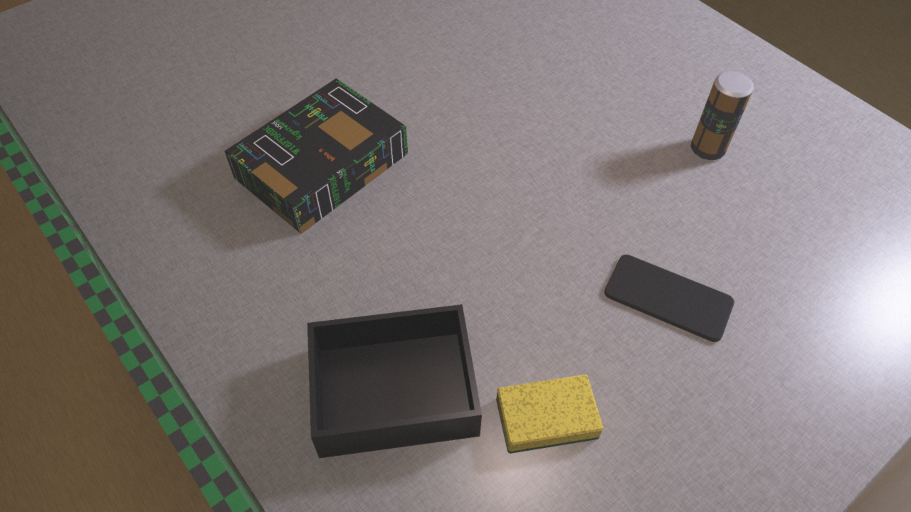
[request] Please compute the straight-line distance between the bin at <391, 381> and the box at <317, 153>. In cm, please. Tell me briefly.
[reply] Estimated: 34.8 cm.
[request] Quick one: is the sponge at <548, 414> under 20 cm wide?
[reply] yes
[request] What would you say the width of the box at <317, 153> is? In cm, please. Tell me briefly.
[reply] Close to 21.9 cm.
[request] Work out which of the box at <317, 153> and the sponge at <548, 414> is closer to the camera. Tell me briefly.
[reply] The sponge, by the look of it.
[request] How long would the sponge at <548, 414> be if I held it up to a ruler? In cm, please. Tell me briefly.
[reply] I'd put the sponge at <548, 414> at 11.1 cm.
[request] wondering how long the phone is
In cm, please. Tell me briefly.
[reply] Looks like 15.6 cm.
